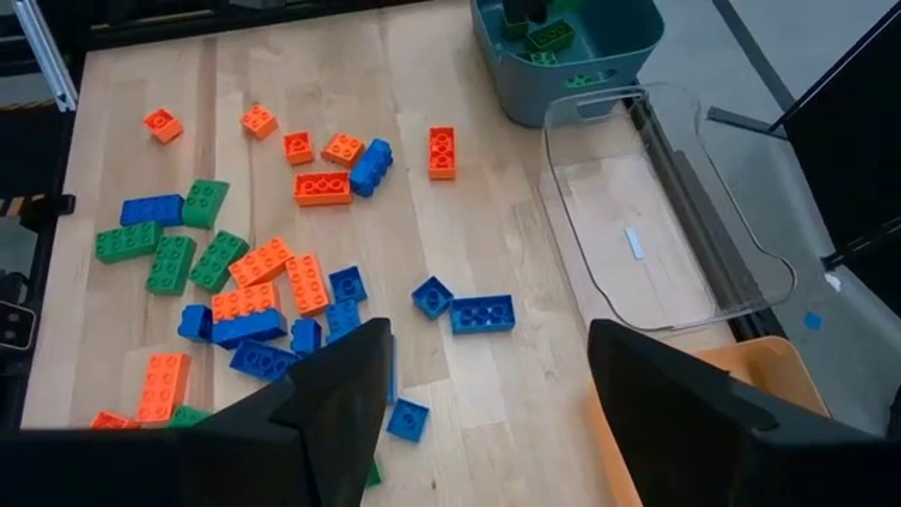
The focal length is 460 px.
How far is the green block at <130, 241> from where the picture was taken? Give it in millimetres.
about 502 millimetres

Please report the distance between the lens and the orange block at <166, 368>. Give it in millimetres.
about 444 millimetres

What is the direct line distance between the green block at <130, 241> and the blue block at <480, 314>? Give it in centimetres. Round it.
about 39 centimetres

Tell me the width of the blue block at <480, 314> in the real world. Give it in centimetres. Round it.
about 4 centimetres

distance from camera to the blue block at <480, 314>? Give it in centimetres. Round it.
about 48 centimetres

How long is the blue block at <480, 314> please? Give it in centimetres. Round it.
about 6 centimetres

